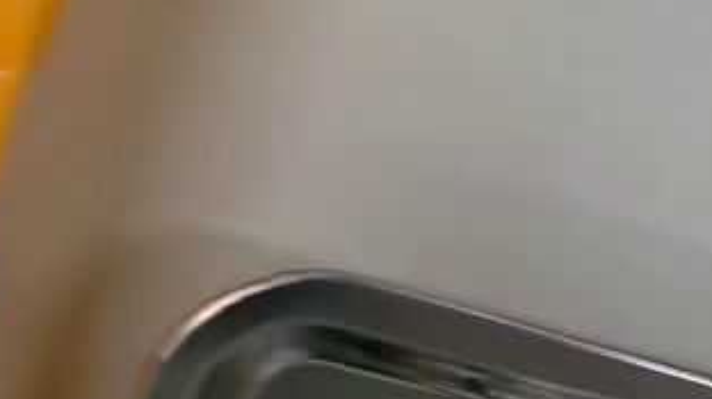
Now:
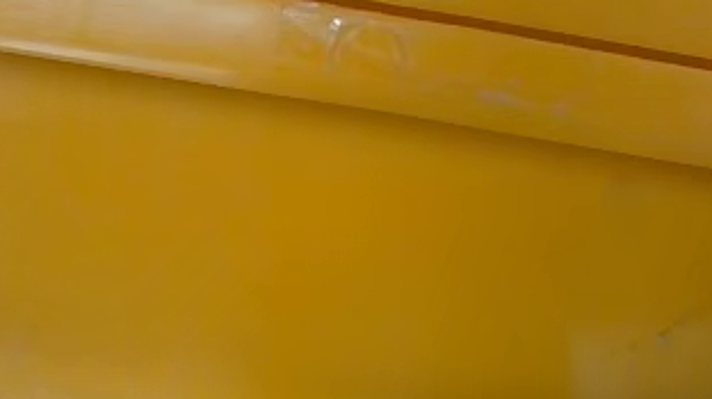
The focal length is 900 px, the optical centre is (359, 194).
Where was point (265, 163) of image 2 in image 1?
out of view
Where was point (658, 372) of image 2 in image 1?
out of view
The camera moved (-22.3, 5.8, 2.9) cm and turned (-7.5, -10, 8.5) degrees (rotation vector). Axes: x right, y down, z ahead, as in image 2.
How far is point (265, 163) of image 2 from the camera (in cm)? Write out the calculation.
In image 1: out of view, so can't triangulate
Estimated depth: about 20.7 cm
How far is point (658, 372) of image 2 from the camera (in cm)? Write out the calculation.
In image 1: out of view, so can't triangulate
Estimated depth: about 22.3 cm
